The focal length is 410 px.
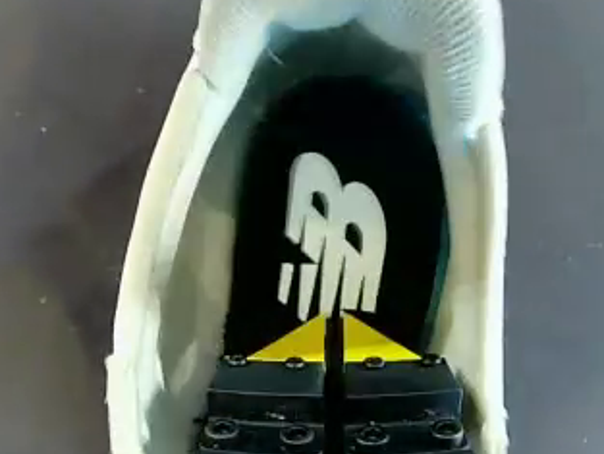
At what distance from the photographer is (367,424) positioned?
0.075m

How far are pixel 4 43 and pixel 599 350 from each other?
346 millimetres

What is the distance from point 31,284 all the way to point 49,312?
15 millimetres

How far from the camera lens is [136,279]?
0.257 ft

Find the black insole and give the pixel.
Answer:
(332, 203)

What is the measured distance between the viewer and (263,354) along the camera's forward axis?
0.091m

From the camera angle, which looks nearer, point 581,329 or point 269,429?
point 269,429

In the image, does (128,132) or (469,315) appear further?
(128,132)

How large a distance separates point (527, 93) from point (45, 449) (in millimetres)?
300

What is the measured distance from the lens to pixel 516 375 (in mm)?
161

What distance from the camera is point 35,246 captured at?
0.157 metres

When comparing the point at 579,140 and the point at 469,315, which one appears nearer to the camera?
the point at 469,315

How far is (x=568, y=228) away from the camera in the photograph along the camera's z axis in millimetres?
160

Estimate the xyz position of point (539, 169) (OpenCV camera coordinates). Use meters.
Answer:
(0.106, -0.023, 0.159)

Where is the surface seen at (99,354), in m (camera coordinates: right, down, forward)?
(-0.090, 0.059, 0.159)

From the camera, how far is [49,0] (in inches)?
6.08

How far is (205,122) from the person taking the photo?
7.6cm

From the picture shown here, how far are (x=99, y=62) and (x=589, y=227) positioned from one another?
0.793ft
